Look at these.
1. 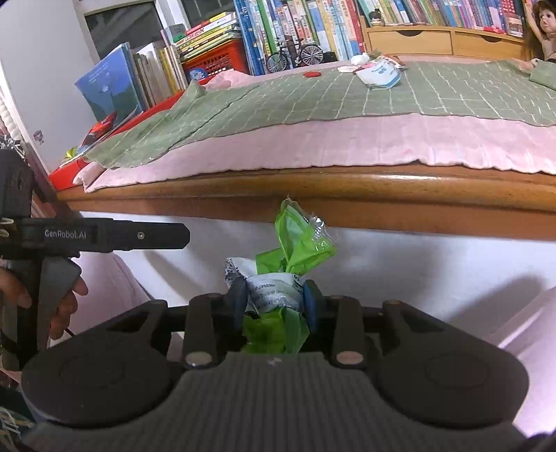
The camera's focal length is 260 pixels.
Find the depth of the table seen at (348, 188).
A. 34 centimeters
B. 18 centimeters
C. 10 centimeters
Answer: B.
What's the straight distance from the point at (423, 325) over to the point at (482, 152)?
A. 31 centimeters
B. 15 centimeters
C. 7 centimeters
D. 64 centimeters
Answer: B.
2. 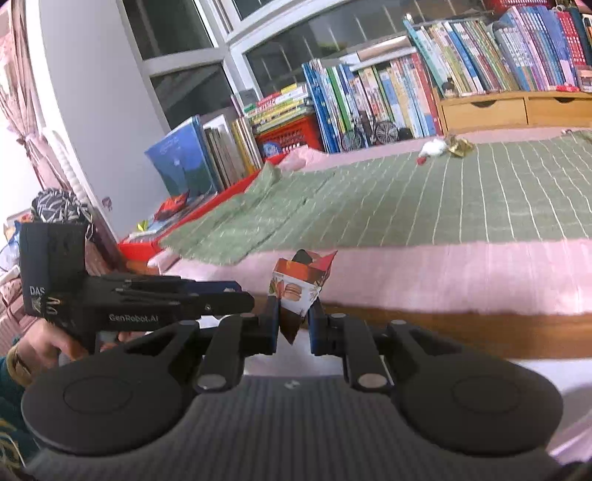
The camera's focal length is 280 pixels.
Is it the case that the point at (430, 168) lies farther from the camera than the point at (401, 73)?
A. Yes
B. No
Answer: B.
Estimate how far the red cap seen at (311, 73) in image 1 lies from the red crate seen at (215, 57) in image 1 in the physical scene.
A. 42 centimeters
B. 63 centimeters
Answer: A.
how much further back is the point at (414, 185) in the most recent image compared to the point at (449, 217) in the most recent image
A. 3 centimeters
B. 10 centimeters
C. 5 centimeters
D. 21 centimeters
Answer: B.
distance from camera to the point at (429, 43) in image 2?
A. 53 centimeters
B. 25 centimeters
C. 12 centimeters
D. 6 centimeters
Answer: A.
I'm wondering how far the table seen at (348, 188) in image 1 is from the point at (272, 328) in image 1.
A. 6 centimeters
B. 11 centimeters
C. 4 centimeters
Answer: B.
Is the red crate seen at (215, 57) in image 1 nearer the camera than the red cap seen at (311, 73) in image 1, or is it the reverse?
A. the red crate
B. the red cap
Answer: B.
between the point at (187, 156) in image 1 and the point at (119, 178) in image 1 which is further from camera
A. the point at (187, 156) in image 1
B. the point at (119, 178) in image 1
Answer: B.
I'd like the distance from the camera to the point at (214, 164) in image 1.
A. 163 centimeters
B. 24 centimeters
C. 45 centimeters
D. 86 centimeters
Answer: B.
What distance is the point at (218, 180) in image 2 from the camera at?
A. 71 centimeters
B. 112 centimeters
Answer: A.
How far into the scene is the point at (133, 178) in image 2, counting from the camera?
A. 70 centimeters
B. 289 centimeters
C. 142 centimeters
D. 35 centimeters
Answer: A.
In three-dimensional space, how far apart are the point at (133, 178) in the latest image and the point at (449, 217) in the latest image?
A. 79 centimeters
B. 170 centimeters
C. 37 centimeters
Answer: A.
